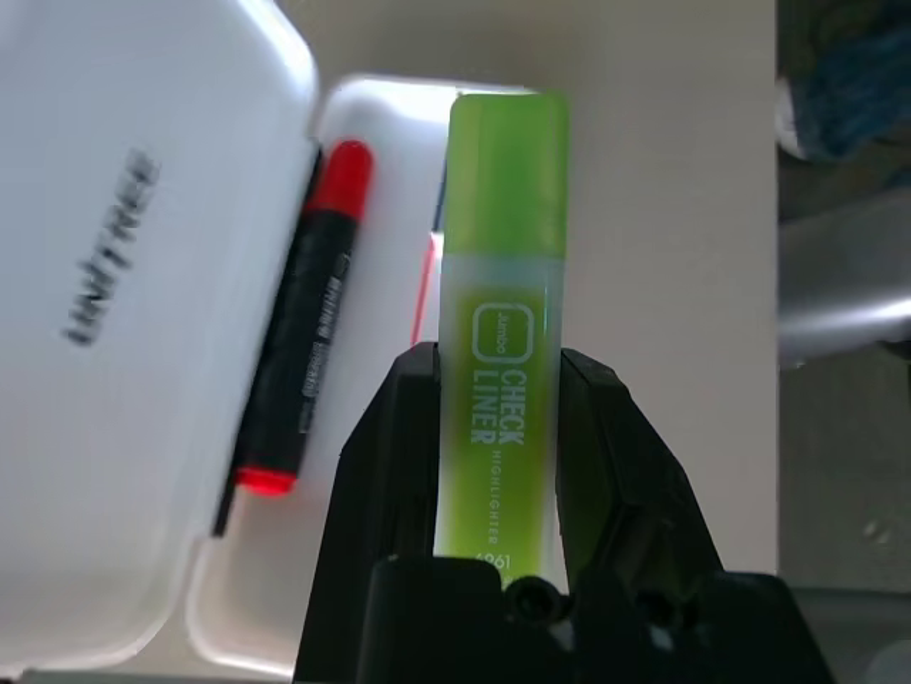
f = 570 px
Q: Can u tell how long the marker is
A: 12.5 cm
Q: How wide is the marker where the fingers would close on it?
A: 2.0 cm
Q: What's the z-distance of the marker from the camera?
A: 17.8 cm
